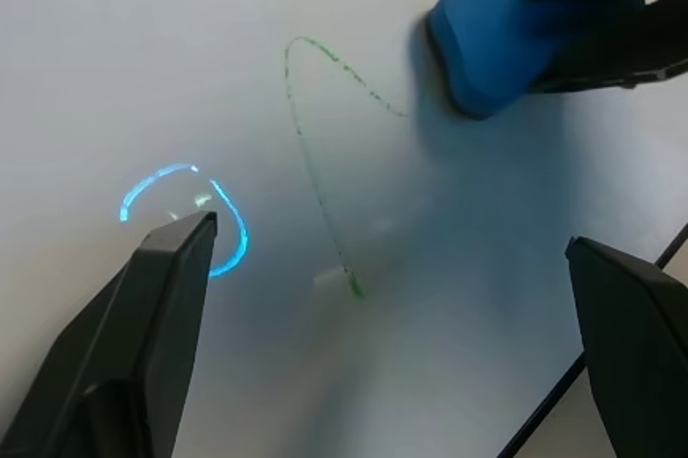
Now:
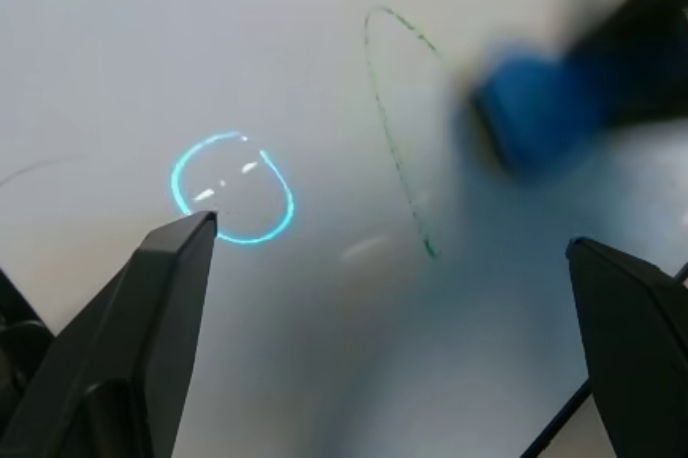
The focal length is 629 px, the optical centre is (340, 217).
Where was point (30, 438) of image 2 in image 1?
on the gripper
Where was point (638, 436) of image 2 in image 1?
on the gripper
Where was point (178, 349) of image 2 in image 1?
on the gripper
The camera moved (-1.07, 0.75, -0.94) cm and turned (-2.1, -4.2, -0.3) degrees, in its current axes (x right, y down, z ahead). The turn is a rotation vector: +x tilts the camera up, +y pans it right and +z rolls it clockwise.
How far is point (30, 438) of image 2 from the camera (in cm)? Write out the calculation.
Match in image 1: it moves with the camera, so can't triangulate
Estimated depth ≈ 6.9 cm
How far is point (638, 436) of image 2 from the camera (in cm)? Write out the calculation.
Match in image 1: it moves with the camera, so can't triangulate
Estimated depth ≈ 9.5 cm
